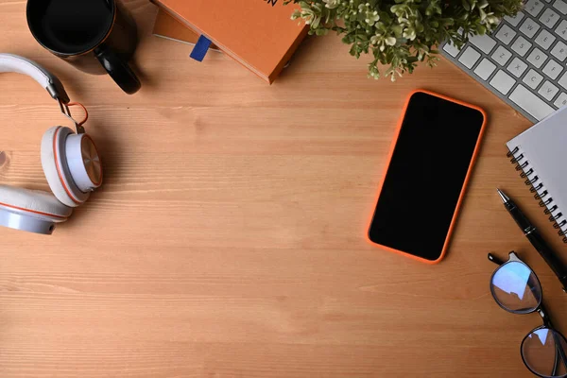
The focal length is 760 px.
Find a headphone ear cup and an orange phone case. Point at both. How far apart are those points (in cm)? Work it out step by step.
Headphone ear cup: pixel (60, 167), depth ≈ 66.7 cm
Orange phone case: pixel (464, 183), depth ≈ 69.0 cm
Difference across the image ≈ 36.2 cm
Depth difference = 69.0 - 66.7 = 2.3 cm
Total distance = sqrt(difference across the image^2 + depth difference^2) = sqrt(36.2^2 + 2.3^2) = 36.3 cm
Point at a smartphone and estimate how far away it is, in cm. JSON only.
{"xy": [426, 175], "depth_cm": 69.5}
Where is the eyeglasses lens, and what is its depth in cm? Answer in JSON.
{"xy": [516, 287], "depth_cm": 68.0}
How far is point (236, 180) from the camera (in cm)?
71.3
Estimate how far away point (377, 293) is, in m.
0.698
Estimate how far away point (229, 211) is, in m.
0.712
